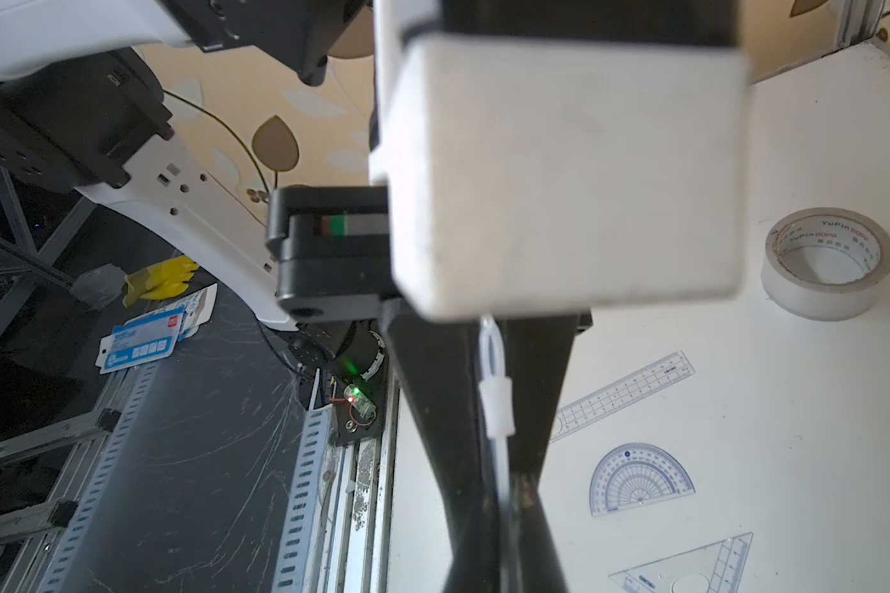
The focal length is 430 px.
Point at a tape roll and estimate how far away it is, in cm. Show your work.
Pixel: (817, 292)
Edge pixels: (820, 319), (835, 208)
Size in the image = √((835 − 820)² + (319 − 208)²) = 112 px
Actual size ≈ 10.1 cm
Distance from the camera = focal length × actual size / size in the image = 430 × 10.1 / 112 = 38.8 cm
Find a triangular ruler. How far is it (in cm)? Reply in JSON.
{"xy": [686, 585], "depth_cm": 32.4}
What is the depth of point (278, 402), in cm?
58.5
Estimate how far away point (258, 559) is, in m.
0.466
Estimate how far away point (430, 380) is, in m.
0.112
